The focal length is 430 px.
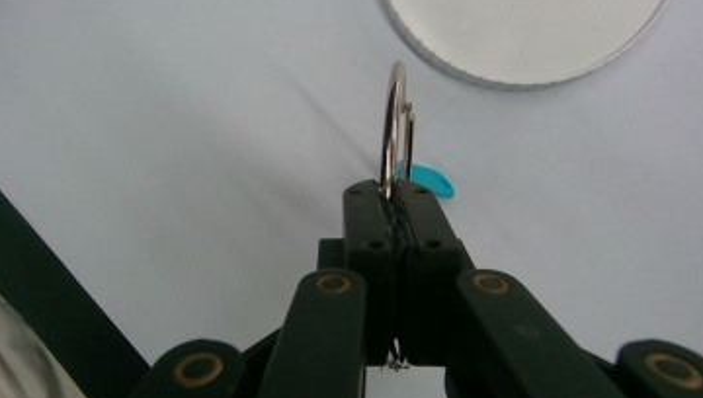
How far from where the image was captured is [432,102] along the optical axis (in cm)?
25.3

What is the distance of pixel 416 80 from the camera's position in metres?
0.25

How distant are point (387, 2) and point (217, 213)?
0.16 m

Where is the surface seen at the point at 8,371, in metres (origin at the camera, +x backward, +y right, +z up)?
(-0.338, -0.273, -0.138)

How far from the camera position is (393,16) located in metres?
0.24

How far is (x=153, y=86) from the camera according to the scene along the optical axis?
261 mm

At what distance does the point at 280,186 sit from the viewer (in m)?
0.26

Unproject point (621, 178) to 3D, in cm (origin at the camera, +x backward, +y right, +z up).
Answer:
(-24.9, 15.9, 1.2)

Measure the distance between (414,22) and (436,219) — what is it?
17.9cm

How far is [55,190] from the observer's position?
26.9 centimetres

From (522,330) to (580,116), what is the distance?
0.23 metres

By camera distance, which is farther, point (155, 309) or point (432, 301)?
point (155, 309)

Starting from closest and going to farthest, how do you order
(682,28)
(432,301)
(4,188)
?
(432,301) → (682,28) → (4,188)

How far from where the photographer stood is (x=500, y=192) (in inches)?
9.98

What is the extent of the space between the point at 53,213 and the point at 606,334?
0.35 metres

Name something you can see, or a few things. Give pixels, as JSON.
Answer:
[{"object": "blue tag", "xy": [430, 184]}, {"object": "metal key ring", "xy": [395, 119]}]

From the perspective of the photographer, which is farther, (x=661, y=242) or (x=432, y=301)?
(x=661, y=242)

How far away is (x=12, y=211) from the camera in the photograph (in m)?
0.28
